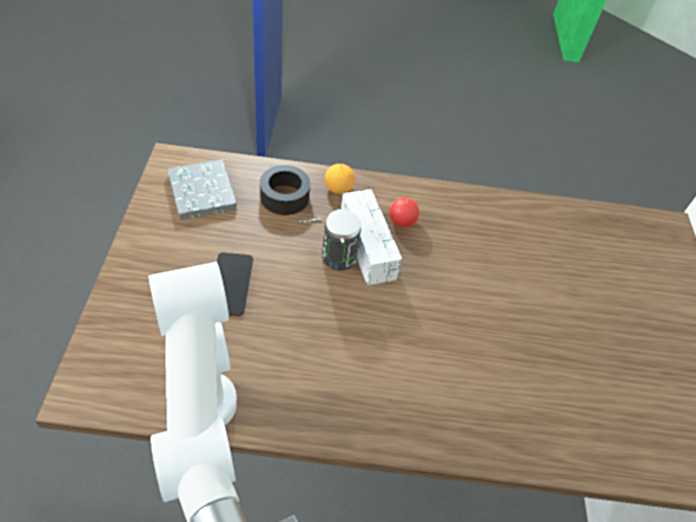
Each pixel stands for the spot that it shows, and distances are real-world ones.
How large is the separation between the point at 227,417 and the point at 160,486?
0.379 m

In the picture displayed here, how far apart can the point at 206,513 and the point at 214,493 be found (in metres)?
0.022

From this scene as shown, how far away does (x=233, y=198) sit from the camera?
1.364 m

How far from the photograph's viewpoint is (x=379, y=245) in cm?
125.6

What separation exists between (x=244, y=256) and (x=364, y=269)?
0.830 feet

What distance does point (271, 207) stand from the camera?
1369 mm

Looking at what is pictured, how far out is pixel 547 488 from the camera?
1.056 metres

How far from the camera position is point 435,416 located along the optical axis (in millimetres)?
1110

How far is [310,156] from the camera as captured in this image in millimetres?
2686

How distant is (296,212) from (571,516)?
1.241 m

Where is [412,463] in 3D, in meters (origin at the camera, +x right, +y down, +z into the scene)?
(0.111, 0.347, 1.052)

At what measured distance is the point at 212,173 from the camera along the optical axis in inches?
55.34

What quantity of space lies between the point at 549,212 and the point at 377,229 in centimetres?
45.6

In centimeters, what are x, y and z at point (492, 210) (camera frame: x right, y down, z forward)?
(34.1, -11.9, 145.2)

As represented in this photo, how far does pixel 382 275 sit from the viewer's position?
1265 millimetres

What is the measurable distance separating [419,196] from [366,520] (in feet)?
3.119

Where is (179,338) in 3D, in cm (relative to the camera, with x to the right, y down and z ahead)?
(-19.8, 9.1, 71.8)

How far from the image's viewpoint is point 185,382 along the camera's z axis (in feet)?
2.316
